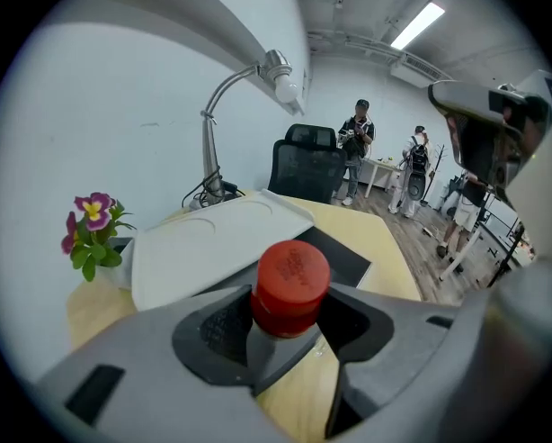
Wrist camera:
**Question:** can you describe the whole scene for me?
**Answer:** a gripper is reaching over a light wooden table with a red capped object between its jaws, and there's a white tray or board, a desk lamp and a purple and yellow flower on the table too. behind it is a black office chair against a white wall. farther back, a few people are standing around in a room with a wood-look floor and a bright ceiling light.

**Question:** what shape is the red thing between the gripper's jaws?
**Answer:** a short cylinder with a round top

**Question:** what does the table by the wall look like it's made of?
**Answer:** light-coloured wood

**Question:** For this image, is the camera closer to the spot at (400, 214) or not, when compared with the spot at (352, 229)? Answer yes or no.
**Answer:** No

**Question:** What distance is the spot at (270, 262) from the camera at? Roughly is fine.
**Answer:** About 7 cm.

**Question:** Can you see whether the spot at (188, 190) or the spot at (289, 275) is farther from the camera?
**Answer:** The spot at (188, 190) is farther.

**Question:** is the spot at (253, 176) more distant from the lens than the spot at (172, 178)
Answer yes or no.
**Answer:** Yes

